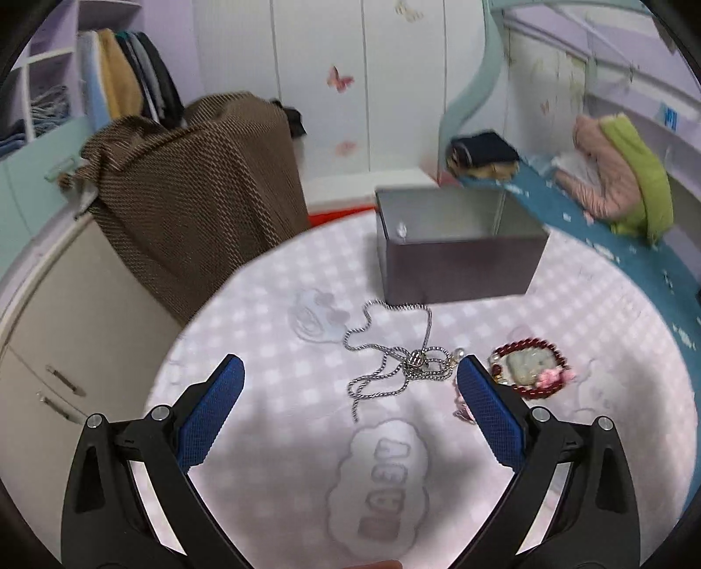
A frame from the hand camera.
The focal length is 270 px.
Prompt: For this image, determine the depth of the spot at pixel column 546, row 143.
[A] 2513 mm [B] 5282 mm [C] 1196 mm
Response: [C] 1196 mm

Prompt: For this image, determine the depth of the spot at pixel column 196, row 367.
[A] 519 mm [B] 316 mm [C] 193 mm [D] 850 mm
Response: [C] 193 mm

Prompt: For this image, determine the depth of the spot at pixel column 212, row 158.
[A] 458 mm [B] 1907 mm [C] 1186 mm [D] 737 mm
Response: [A] 458 mm

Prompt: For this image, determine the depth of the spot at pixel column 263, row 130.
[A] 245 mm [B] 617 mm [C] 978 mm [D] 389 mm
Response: [B] 617 mm

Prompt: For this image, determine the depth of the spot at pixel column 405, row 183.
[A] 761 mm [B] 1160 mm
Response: [B] 1160 mm

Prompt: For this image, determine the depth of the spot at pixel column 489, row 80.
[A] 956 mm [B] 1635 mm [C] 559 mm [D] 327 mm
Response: [A] 956 mm

